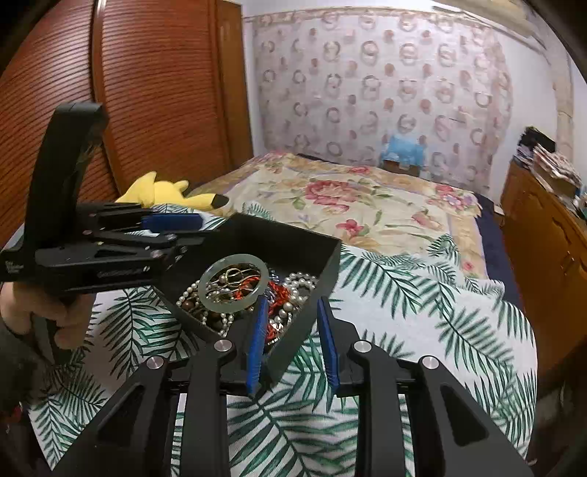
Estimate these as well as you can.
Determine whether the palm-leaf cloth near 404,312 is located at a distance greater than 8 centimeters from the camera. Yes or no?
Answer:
yes
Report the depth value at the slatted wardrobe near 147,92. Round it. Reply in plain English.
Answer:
Its depth is about 67 centimeters.
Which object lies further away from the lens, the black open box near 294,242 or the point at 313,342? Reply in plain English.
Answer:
Farther: the black open box near 294,242
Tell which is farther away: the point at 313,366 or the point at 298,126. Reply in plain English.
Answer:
The point at 298,126 sits farther back.
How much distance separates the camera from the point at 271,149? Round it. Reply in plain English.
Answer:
It's roughly 221 centimeters from the lens.
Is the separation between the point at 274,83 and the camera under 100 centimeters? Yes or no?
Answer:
no
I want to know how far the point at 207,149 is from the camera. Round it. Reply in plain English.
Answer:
Roughly 114 centimeters from the viewpoint.
